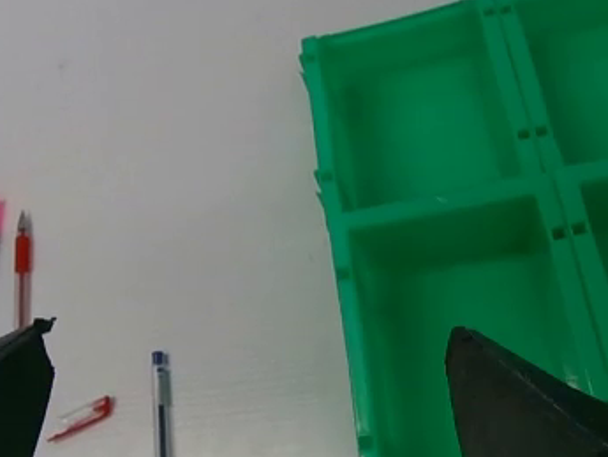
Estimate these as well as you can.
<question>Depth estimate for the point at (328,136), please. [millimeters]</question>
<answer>~416mm</answer>
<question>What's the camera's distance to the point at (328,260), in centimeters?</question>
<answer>~46.8cm</answer>
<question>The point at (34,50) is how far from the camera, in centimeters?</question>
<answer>~62.2cm</answer>
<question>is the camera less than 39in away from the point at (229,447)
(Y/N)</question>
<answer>Y</answer>
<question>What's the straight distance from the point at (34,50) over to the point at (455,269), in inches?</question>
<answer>~16.9in</answer>
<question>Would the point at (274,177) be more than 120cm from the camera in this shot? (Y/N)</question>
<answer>N</answer>
